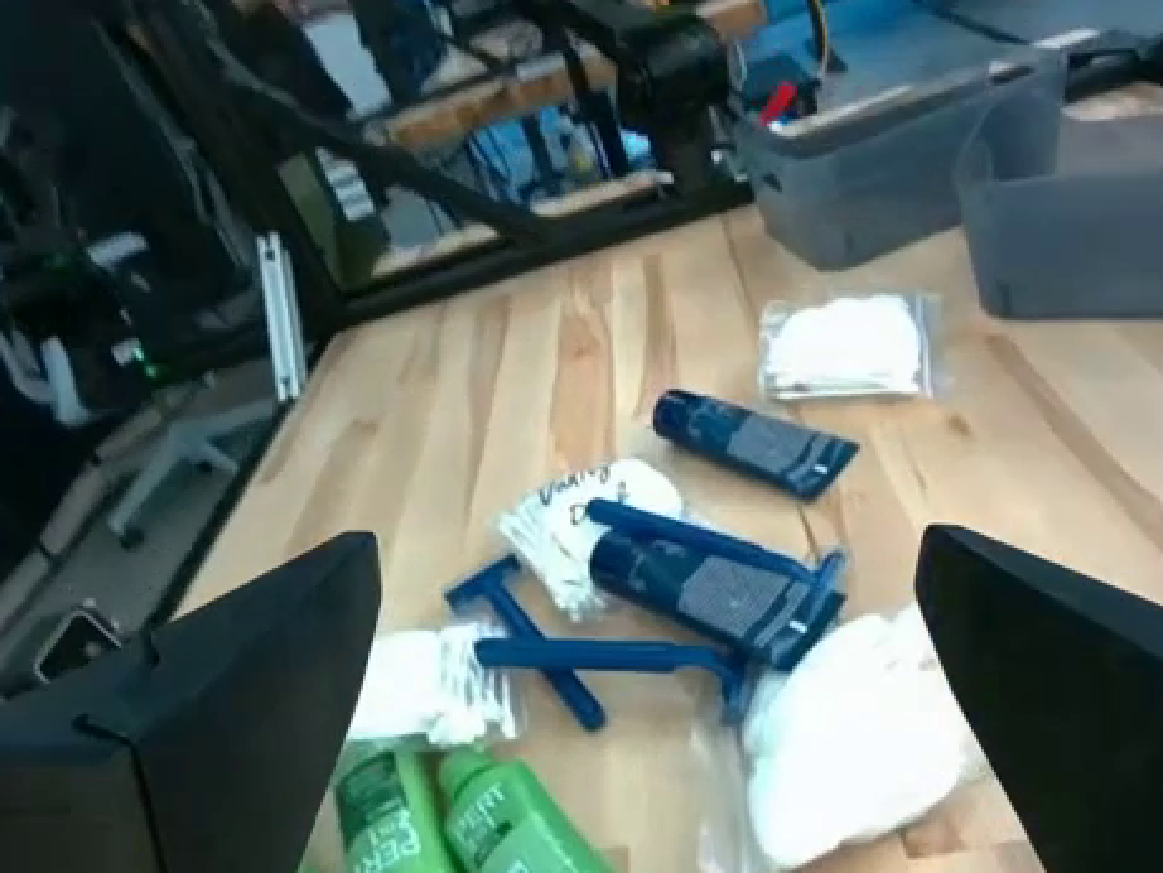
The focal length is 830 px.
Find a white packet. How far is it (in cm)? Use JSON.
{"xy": [843, 349], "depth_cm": 43.9}
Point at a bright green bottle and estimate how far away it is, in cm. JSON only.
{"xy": [520, 846], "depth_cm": 26.0}
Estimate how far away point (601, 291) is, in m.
0.665
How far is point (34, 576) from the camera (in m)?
2.496
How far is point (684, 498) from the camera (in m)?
0.417
